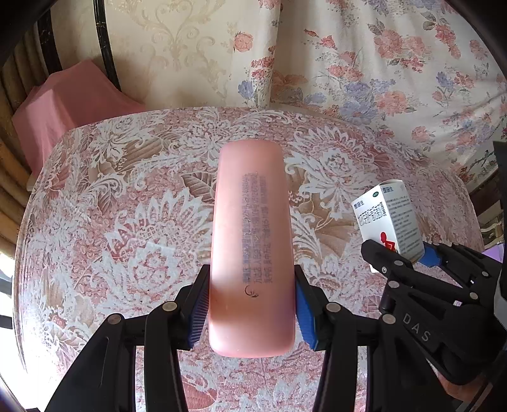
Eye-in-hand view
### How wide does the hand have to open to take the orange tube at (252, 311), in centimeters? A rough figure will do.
It measures about 4 centimeters.

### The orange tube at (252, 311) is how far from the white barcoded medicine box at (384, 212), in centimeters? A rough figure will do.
That's roughly 11 centimeters.

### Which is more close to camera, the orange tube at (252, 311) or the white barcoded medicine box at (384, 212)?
Looks like the orange tube.

